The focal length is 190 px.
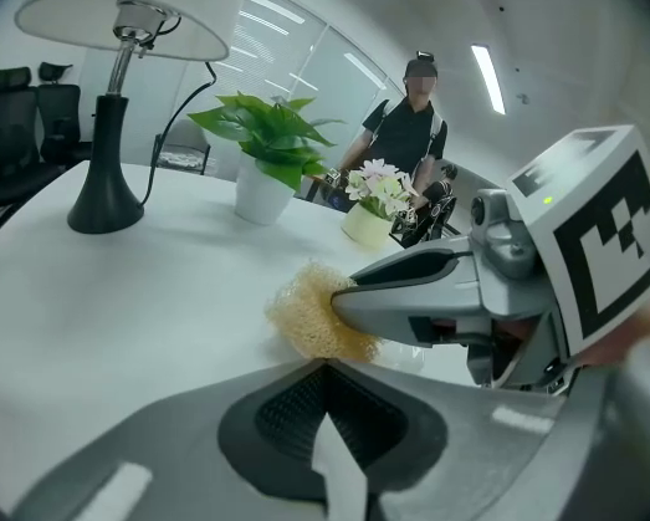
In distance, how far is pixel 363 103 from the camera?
6.584ft

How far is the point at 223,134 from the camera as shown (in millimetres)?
176

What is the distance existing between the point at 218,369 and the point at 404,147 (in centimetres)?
117.1

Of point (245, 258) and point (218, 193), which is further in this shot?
point (218, 193)

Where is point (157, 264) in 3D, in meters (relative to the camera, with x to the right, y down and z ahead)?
(-0.155, 0.003, 0.139)

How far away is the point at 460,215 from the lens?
313.9cm

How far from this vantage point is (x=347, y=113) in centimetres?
202.5

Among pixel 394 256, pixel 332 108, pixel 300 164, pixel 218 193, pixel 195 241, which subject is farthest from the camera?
pixel 332 108

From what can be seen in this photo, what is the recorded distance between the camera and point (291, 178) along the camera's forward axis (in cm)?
21.6

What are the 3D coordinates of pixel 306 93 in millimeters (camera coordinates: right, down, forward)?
(-200, -1854, 1685)

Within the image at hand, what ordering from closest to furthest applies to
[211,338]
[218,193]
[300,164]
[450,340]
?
[450,340] → [211,338] → [300,164] → [218,193]

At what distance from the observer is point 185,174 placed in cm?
31.8

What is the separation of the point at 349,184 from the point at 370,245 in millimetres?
161

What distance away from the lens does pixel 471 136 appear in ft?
8.241

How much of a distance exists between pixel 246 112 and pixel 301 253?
208mm

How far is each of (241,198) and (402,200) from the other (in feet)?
1.073

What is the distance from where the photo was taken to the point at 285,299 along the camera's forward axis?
0.428ft

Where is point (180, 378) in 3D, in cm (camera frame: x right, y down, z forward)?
(-8.8, 7.2, 8.5)

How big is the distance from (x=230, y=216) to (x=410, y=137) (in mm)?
1053

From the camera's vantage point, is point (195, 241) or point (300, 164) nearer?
point (195, 241)

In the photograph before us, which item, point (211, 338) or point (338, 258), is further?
point (338, 258)

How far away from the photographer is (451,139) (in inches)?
108.67

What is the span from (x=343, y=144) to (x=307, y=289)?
8.763 ft
